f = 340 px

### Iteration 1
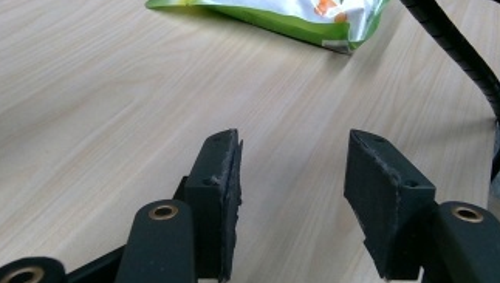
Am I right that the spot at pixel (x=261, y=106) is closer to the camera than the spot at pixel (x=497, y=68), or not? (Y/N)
Y.
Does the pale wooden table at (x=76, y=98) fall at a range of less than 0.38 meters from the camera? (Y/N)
Y.
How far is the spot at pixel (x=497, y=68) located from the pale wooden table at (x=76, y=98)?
The distance of the spot at pixel (x=497, y=68) from the pale wooden table at (x=76, y=98) is about 0.336 meters.
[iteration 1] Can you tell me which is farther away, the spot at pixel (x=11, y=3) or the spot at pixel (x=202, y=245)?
Looking at the spot at pixel (x=11, y=3) and the spot at pixel (x=202, y=245), the one further back is the spot at pixel (x=11, y=3).

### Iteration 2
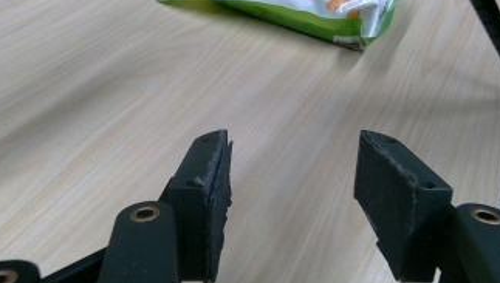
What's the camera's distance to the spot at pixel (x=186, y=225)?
In camera coordinates, the spot at pixel (x=186, y=225) has a depth of 0.075 meters.
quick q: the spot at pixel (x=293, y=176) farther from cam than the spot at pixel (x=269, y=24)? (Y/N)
N.

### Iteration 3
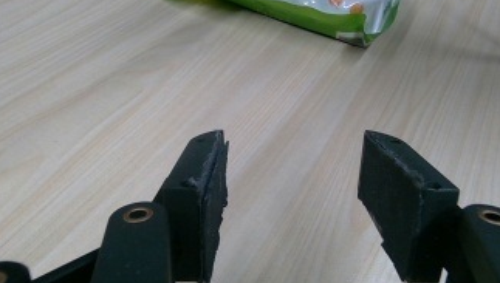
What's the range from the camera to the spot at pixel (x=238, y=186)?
The distance from the camera to the spot at pixel (x=238, y=186) comes out to 0.186 meters.
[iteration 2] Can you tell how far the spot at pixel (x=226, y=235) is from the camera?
Relative to the camera, the spot at pixel (x=226, y=235) sits at a depth of 0.172 meters.

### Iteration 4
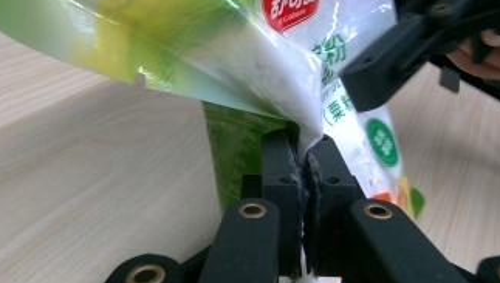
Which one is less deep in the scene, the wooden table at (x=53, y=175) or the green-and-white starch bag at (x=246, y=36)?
Weighing the wooden table at (x=53, y=175) against the green-and-white starch bag at (x=246, y=36) for camera distance, the nearer is the green-and-white starch bag.
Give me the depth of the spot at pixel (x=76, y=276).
The spot at pixel (x=76, y=276) appears at a camera distance of 0.145 meters.
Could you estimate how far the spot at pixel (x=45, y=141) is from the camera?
The distance between the lens and the spot at pixel (x=45, y=141) is 0.185 meters.
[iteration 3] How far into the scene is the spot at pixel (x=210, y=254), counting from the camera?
The range from the camera to the spot at pixel (x=210, y=254) is 0.080 meters.

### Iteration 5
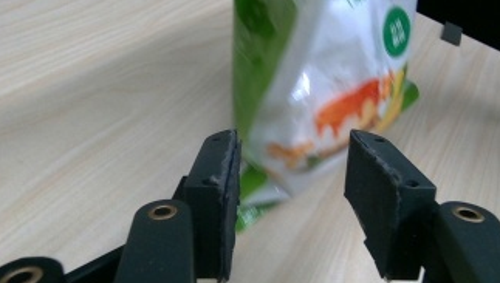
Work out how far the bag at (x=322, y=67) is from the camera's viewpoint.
The bag at (x=322, y=67) lies at roughly 0.141 meters from the camera.
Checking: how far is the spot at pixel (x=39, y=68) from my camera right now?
Measured from the camera, the spot at pixel (x=39, y=68) is 0.221 meters away.
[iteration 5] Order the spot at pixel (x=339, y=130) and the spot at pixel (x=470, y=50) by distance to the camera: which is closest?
When the spot at pixel (x=339, y=130) and the spot at pixel (x=470, y=50) are compared by distance to the camera, the closer is the spot at pixel (x=339, y=130).
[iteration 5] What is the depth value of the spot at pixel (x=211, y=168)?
The spot at pixel (x=211, y=168) is at a depth of 0.081 meters.
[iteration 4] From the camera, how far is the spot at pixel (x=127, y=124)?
Relative to the camera, the spot at pixel (x=127, y=124) sits at a depth of 0.206 meters.
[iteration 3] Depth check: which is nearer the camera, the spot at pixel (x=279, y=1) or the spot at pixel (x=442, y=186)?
Of the spot at pixel (x=279, y=1) and the spot at pixel (x=442, y=186), the lower depth value goes to the spot at pixel (x=442, y=186).
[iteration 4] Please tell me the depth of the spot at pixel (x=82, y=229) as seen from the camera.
The spot at pixel (x=82, y=229) lies at roughly 0.158 meters from the camera.
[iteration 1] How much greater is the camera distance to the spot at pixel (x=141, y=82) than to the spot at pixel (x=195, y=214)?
The spot at pixel (x=141, y=82) is farther from the camera than the spot at pixel (x=195, y=214) by 0.172 meters.
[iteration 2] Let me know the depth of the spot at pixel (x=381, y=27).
The depth at the spot at pixel (x=381, y=27) is 0.264 meters.
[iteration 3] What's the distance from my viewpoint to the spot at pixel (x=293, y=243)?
The picture puts the spot at pixel (x=293, y=243) at a depth of 0.166 meters.
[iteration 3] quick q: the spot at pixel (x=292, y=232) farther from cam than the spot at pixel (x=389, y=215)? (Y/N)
Y.
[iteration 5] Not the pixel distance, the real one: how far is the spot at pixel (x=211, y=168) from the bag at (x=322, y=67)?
The distance separating the spot at pixel (x=211, y=168) and the bag at (x=322, y=67) is roughly 0.081 meters.
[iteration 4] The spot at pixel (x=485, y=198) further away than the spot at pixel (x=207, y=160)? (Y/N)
Y.
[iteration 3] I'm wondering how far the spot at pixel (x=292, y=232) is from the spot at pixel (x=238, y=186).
From the spot at pixel (x=238, y=186) to the spot at pixel (x=292, y=232) it is 0.038 meters.
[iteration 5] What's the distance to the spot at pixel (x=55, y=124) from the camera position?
The spot at pixel (x=55, y=124) is at a depth of 0.195 meters.
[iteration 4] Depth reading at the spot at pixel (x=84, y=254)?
The spot at pixel (x=84, y=254) has a depth from the camera of 0.151 meters.
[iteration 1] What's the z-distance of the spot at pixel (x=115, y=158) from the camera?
The spot at pixel (x=115, y=158) has a depth from the camera of 0.204 meters.
